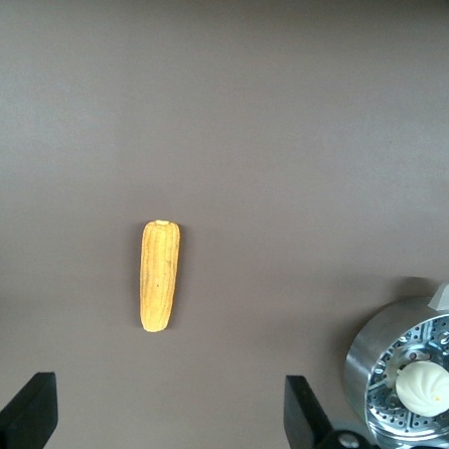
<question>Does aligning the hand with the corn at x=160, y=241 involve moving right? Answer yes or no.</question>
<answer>no</answer>
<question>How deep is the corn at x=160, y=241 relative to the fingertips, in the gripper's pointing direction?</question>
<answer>~35.8 cm</answer>
